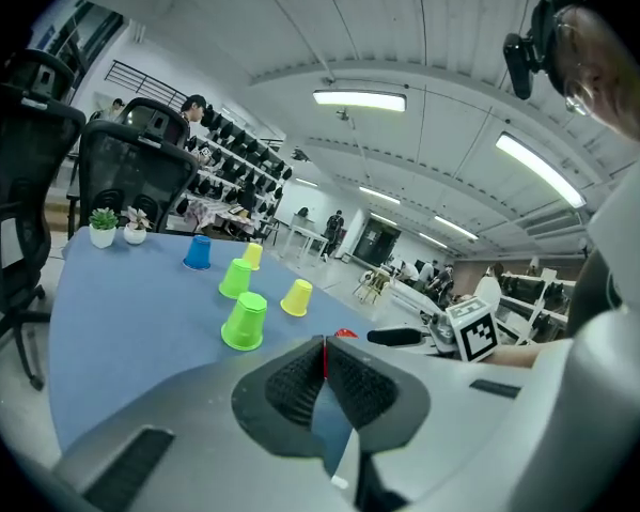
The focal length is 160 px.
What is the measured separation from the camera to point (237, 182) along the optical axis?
7.637 feet

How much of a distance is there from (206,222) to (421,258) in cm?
560.9

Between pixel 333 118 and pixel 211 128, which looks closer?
pixel 211 128

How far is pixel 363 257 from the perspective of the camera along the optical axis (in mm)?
5352

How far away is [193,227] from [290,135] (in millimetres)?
2981

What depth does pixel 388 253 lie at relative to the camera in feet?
16.569

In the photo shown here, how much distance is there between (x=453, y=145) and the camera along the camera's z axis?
64.75 inches

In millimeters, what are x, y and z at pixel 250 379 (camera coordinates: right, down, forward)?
(-30, 54, 56)

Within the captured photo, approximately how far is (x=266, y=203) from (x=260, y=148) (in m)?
1.022

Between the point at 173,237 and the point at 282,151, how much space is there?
12.154 ft

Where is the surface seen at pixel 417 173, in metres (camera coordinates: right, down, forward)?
(1.816, -1.548, 2.578)

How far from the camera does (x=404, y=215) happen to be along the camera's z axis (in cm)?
480.4

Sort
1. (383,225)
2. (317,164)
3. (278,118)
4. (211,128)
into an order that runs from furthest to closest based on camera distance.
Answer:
(383,225)
(317,164)
(278,118)
(211,128)

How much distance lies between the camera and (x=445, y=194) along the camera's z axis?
9.278ft

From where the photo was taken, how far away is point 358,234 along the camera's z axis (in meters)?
5.195

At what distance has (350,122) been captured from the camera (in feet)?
6.652

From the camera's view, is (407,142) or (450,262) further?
(450,262)

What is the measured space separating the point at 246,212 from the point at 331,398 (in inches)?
89.65

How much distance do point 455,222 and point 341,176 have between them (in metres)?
3.663

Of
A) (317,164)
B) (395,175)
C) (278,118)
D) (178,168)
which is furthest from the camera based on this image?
(317,164)

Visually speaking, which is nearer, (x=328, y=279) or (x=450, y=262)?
(x=328, y=279)

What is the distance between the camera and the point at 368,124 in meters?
2.183

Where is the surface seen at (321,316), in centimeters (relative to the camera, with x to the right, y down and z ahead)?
(0.3, 17.5, 44.8)
